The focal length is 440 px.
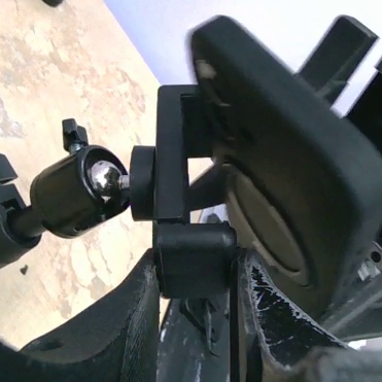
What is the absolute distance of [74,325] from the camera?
3.45 inches

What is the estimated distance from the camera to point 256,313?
0.097 metres

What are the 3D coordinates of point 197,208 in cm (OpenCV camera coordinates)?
(0.4, 0.8, 20.7)

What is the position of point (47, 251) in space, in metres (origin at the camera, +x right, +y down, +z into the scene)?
(-0.122, 0.052, 0.392)

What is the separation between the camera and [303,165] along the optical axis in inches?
4.21

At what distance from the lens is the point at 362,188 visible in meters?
0.097

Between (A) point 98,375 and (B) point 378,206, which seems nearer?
(A) point 98,375

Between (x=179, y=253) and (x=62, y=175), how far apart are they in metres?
0.069

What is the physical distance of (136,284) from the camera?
0.113 m

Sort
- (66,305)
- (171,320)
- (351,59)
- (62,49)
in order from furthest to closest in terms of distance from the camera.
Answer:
(62,49) → (171,320) → (66,305) → (351,59)

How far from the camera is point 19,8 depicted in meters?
0.501

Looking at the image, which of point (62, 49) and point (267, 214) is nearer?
point (267, 214)

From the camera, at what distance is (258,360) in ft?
0.282

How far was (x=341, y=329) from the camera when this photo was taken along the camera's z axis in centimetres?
18.1

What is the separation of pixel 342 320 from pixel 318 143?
9.6 cm

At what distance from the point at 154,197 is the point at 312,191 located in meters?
0.053

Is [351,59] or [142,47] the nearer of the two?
[351,59]

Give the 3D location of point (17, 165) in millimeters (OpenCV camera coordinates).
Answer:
(-152, -23, 403)

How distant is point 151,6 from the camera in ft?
2.378

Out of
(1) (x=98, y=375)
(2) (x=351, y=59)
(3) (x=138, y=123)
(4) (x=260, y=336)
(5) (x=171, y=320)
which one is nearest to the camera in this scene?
(1) (x=98, y=375)

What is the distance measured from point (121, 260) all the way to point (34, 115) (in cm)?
16.9

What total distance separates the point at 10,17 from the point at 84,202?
39.0cm

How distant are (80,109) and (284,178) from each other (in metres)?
0.435
